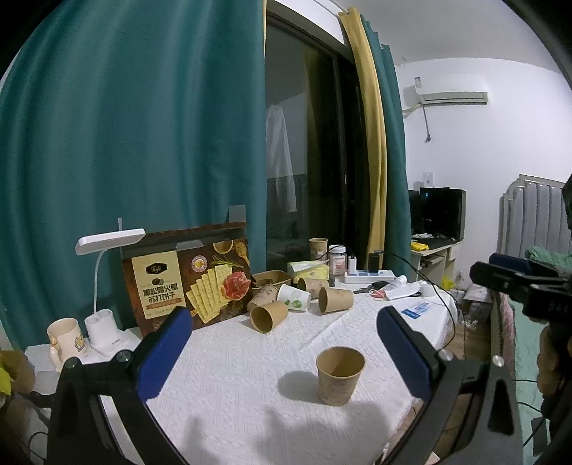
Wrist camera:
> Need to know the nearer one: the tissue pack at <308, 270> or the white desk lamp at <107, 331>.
white desk lamp
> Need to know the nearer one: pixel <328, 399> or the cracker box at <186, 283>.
pixel <328, 399>
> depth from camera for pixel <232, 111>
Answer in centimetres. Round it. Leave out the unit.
56
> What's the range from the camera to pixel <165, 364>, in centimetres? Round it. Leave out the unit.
8
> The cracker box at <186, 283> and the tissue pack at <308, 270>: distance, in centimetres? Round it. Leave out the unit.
39
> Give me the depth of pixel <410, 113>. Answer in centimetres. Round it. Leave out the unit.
182
